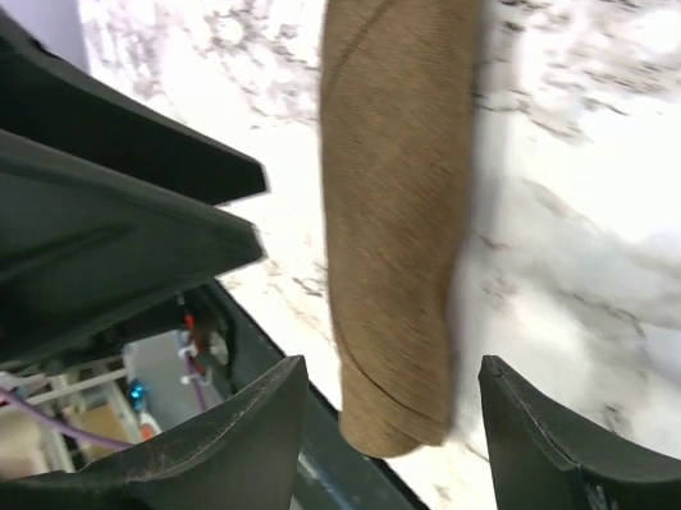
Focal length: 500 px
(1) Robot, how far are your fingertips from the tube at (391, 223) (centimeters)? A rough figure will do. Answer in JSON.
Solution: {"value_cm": 5}
